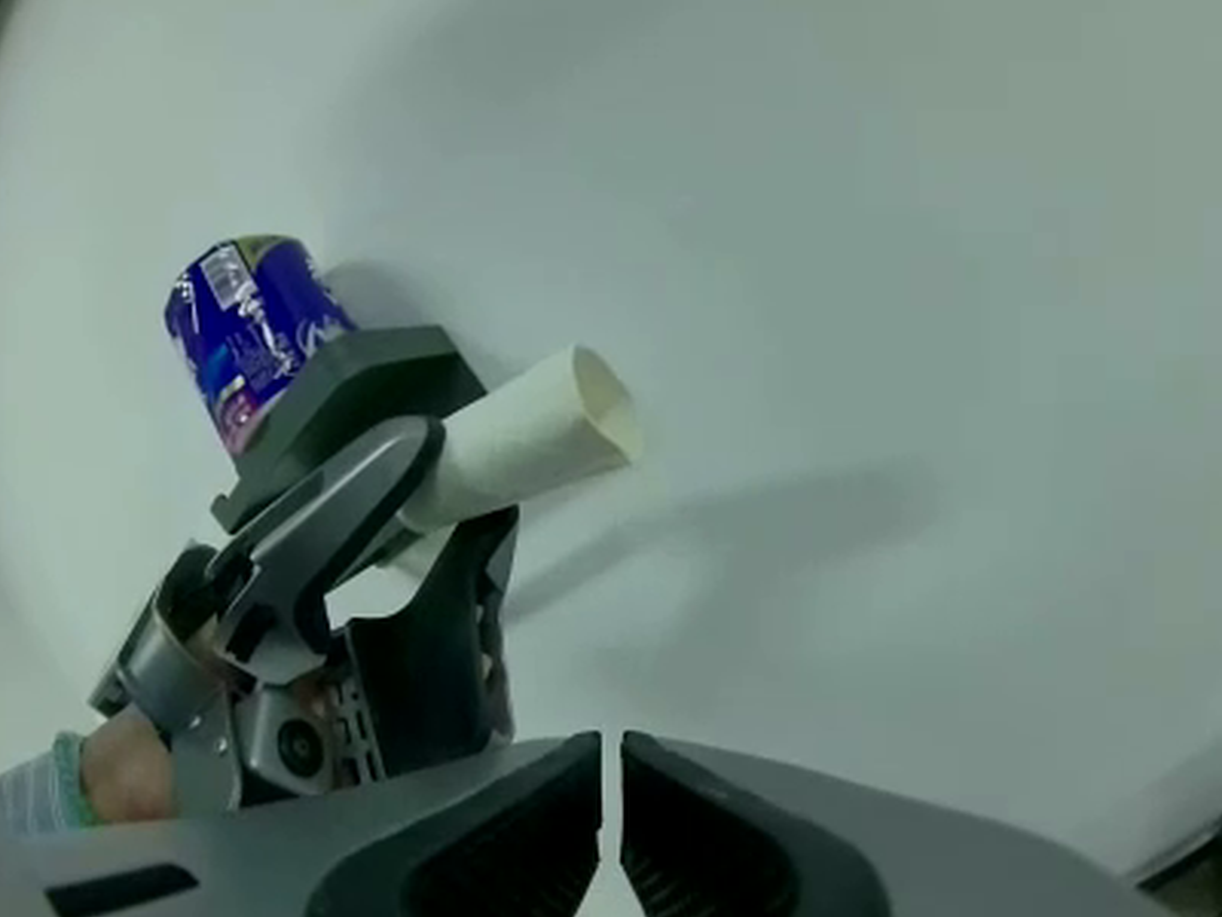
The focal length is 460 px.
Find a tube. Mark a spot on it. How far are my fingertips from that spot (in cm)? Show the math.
Where the fingertips would meet: at (586, 721), depth ≈ 10.7 cm
Tube: at (530, 429), depth ≈ 12.8 cm
Ahead = object depth - fingertip depth = 12.8 - 10.7 = 2.1 cm
Right of the fingertips ≈ -1.7 cm
Down from the fingertips ≈ -7.4 cm
Distance = sqrt(ahead^2 + right^2 + down^2) = sqrt(2.1^2 + (-1.7)^2 + (-7.4)^2) = 7.9 cm
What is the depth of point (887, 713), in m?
0.290
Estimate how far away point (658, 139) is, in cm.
19.8
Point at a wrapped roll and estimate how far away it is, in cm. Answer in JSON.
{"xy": [252, 331], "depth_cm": 18.9}
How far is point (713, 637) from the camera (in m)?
0.296
